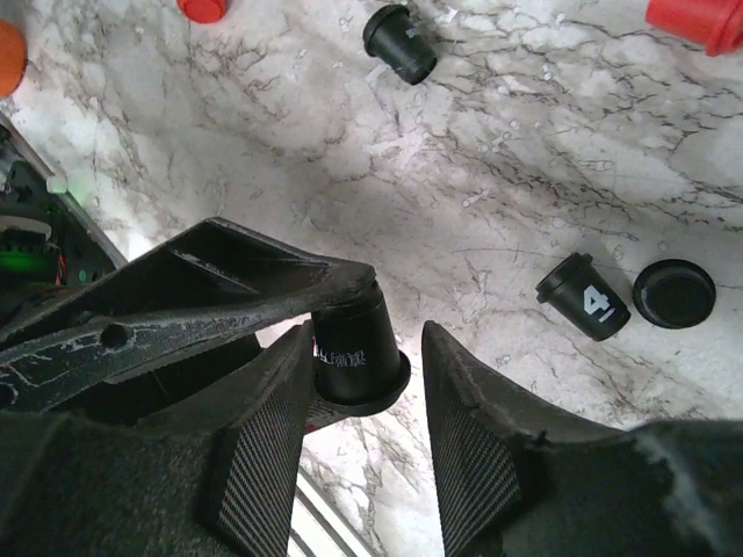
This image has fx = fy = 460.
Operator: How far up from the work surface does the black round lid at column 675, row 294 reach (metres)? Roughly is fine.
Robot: 0.04 meters
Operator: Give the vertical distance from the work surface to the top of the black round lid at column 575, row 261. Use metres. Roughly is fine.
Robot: 0.03 meters
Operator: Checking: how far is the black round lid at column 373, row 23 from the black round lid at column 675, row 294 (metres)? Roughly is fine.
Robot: 0.23 meters
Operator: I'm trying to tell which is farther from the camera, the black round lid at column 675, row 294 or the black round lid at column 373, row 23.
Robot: The black round lid at column 373, row 23
